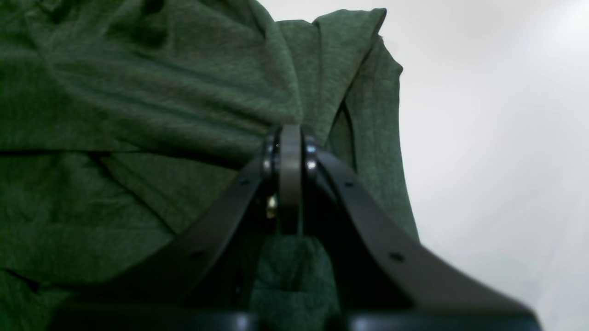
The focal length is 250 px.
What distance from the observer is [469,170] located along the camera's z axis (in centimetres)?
16.7

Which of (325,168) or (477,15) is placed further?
(477,15)

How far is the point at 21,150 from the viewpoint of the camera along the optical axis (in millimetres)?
157

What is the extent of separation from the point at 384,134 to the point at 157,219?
0.152 metres

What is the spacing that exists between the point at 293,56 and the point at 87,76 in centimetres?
12.8

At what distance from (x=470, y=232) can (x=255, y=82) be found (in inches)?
6.75

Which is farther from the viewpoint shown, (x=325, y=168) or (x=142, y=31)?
(x=142, y=31)

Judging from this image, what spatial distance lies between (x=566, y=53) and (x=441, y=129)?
10.2cm

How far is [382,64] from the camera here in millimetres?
164

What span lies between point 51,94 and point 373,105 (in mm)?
202

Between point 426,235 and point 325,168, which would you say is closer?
point 325,168

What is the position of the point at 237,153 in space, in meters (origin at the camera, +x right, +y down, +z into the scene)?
(-0.034, -0.007, 0.149)

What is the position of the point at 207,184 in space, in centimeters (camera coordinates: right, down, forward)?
(-5.4, 1.1, 15.5)

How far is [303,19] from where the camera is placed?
167mm

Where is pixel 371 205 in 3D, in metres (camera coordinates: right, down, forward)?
(0.022, 0.012, 0.074)

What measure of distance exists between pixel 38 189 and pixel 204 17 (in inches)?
5.87

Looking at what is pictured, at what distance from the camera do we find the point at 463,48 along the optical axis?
0.167 meters

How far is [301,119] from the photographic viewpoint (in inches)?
5.72

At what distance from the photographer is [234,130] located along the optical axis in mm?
150

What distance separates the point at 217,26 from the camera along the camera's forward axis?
155mm

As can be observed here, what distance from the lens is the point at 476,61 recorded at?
0.547 feet
